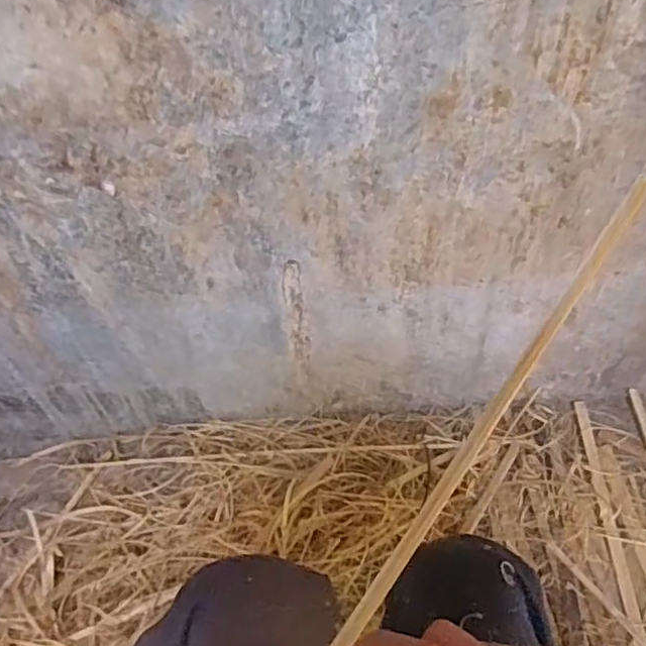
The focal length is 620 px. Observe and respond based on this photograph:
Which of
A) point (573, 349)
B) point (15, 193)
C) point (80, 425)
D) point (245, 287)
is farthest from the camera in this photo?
point (80, 425)

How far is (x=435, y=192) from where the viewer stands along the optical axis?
0.762 meters

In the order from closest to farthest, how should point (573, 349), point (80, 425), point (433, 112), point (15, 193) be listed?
point (433, 112), point (15, 193), point (573, 349), point (80, 425)

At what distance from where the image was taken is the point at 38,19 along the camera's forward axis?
24.59 inches

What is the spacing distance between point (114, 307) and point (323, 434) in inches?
15.34

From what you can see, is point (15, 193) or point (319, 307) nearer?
point (15, 193)

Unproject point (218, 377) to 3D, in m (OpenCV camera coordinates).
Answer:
(-0.162, 0.090, 1.021)

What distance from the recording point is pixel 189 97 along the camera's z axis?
2.219 ft

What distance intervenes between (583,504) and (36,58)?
91.8 centimetres

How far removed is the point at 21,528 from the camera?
105.2 cm

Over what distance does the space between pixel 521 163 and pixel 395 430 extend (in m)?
0.507

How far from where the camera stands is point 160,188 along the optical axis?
2.497 feet

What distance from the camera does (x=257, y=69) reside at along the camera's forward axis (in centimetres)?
65.5

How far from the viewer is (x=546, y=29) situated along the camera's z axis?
0.620 metres

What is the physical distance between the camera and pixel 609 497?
37.58 inches

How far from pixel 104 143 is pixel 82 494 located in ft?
2.004

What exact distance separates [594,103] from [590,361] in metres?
0.484

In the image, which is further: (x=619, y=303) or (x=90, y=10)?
(x=619, y=303)

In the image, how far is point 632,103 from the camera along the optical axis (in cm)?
67.6

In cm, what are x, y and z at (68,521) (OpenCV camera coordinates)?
(-39.5, 31.6, 101.0)

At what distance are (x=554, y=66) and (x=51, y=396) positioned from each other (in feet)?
2.848

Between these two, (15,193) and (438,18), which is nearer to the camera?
(438,18)

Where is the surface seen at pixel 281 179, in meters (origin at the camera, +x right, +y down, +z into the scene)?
(-0.044, -0.164, 0.750)
